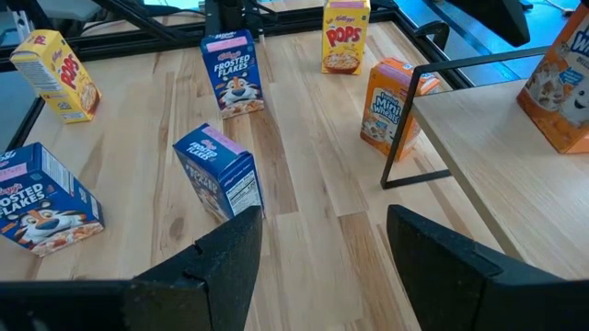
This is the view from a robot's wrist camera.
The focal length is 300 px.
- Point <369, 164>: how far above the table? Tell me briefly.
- It's 0.0 centimetres up.
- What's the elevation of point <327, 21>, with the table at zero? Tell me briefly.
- It's 9.7 centimetres up.
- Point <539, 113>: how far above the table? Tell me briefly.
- Its height is 16.0 centimetres.
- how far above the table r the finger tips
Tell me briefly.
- The tips are 23.8 centimetres up.
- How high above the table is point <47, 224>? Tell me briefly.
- Its height is 4.9 centimetres.
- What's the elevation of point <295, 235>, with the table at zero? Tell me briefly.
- It's 0.0 centimetres up.
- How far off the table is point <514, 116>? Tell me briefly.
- Its height is 14.9 centimetres.
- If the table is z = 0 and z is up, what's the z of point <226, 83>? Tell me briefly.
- It's 6.5 centimetres up.
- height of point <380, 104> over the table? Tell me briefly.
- It's 7.8 centimetres up.
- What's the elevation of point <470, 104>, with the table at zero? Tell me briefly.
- Its height is 14.9 centimetres.
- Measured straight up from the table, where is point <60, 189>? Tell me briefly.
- It's 8.6 centimetres up.
